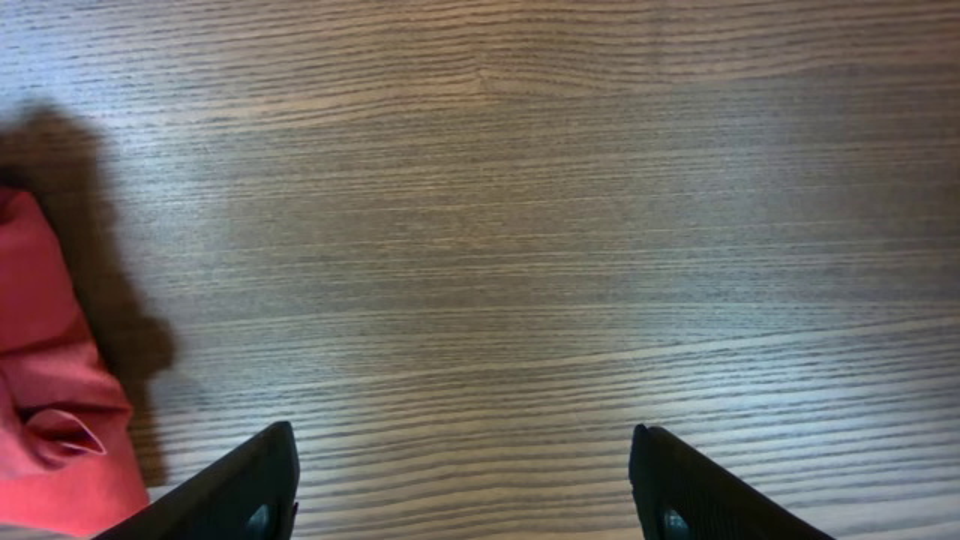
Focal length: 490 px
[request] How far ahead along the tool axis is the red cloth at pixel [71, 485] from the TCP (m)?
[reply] approximately 0.079 meters
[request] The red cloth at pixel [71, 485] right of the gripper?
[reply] no
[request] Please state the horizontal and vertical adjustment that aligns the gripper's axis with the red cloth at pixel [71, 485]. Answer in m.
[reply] left by 0.176 meters / down by 0.102 meters
